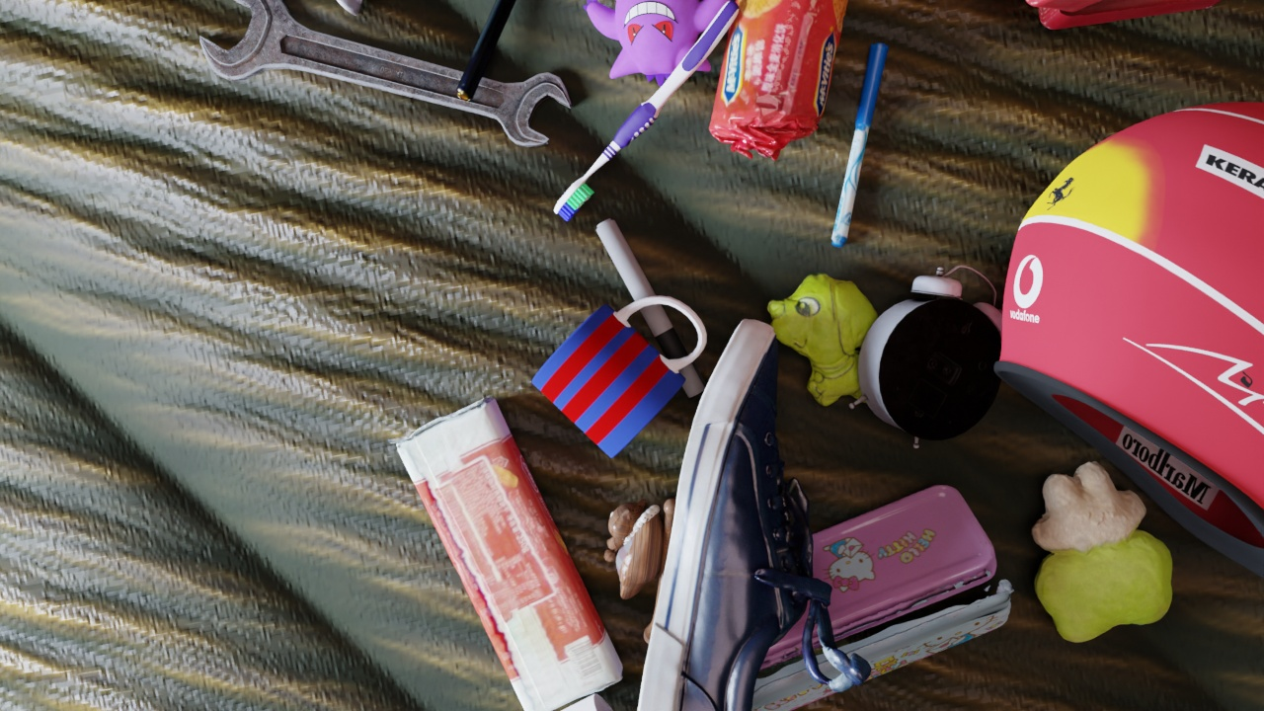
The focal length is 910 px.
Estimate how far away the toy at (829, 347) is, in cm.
62.9
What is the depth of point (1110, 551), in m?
0.601
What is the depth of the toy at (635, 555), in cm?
64.2
